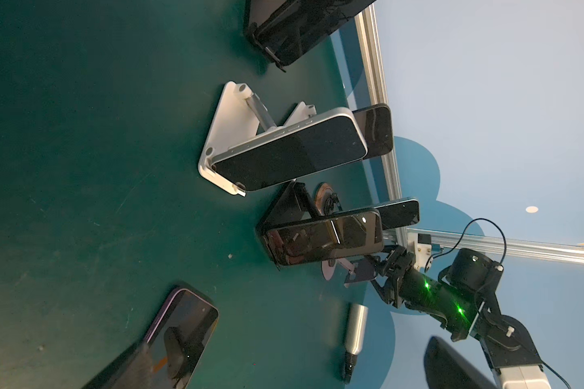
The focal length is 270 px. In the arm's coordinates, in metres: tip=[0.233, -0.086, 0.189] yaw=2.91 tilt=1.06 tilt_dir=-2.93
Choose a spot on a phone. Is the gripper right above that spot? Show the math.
Phone: pixel (314, 145)
Spot straight below the gripper: (63, 263)
Offset right in the picture ~ 0.150 m
Offset up in the picture ~ 0.079 m
Picture right, in the arm's axes = (cos(yaw), sin(yaw)) = (cos(2.91), sin(2.91)) = (-0.973, 0.230)
Picture up, in the arm's axes = (-sin(yaw), cos(yaw)) = (-0.230, -0.973)
Move = offset right * picture right + offset up * picture up = 0.150 * (-0.973, 0.230) + 0.079 * (-0.230, -0.973) = (-0.164, -0.042) m
Target = tip + move = (0.233, -0.086) + (-0.164, -0.042) = (0.069, -0.128) m
Length of the move = sqrt((-0.164)**2 + (-0.042)**2) = 0.169 m
Lined up (within 0.02 m)? 0.169 >= 0.02, so no
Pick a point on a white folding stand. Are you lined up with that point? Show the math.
White folding stand: pixel (236, 120)
Spot straight below the gripper: (63, 263)
Offset right in the picture ~ 0.161 m
Offset up in the picture ~ 0.111 m
Picture right, in the arm's axes = (cos(yaw), sin(yaw)) = (cos(2.91), sin(2.91)) = (-0.973, 0.230)
Picture up, in the arm's axes = (-sin(yaw), cos(yaw)) = (-0.230, -0.973)
Move = offset right * picture right + offset up * picture up = 0.161 * (-0.973, 0.230) + 0.111 * (-0.230, -0.973) = (-0.182, -0.071) m
Target = tip + move = (0.233, -0.086) + (-0.182, -0.071) = (0.051, -0.157) m
Length of the move = sqrt((-0.182)**2 + (-0.071)**2) = 0.195 m
Lined up (within 0.02 m)? 0.195 >= 0.02, so no
